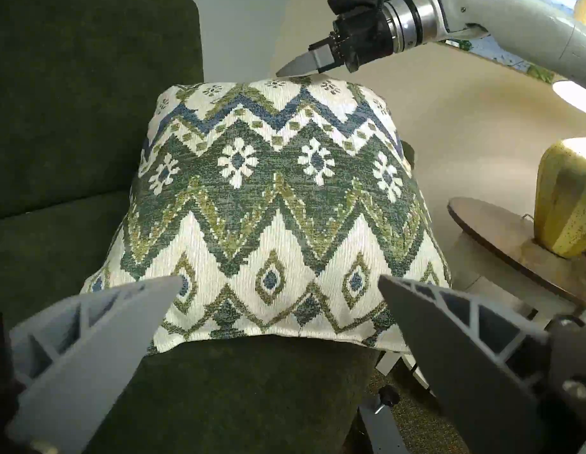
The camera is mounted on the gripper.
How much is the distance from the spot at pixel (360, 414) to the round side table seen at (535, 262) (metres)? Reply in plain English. Roughly 0.605m in a straight line.
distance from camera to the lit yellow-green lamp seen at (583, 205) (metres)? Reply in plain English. The depth is 0.735m.
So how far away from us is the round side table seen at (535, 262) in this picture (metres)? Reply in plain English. 0.742m or so.
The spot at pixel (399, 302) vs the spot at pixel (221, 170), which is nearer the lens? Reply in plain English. The spot at pixel (399, 302), I think.
